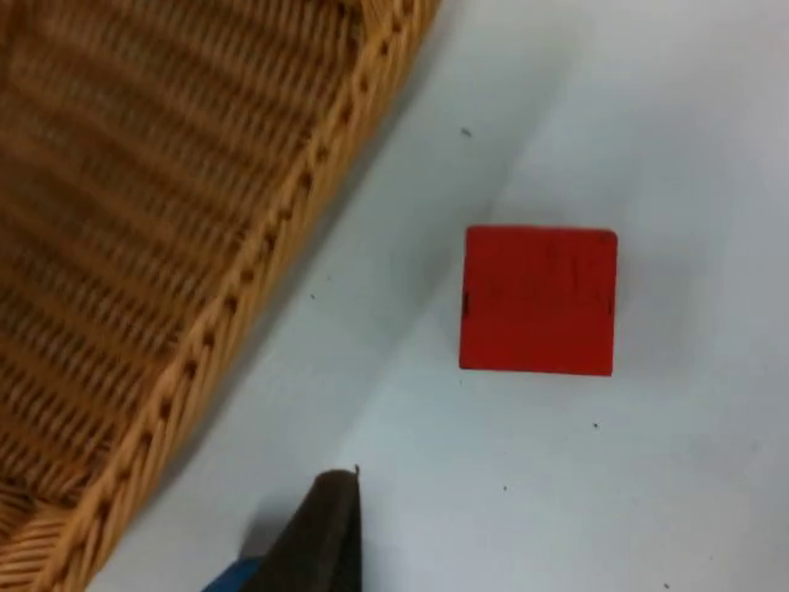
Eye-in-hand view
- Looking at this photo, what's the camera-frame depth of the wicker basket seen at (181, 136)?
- The wicker basket seen at (181, 136) sits about 30.1 cm away.
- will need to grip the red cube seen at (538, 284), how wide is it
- Maybe 4.8 cm.
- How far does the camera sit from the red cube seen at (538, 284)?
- About 24.1 cm.
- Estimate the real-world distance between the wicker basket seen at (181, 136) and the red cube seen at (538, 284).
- approx 15.6 cm
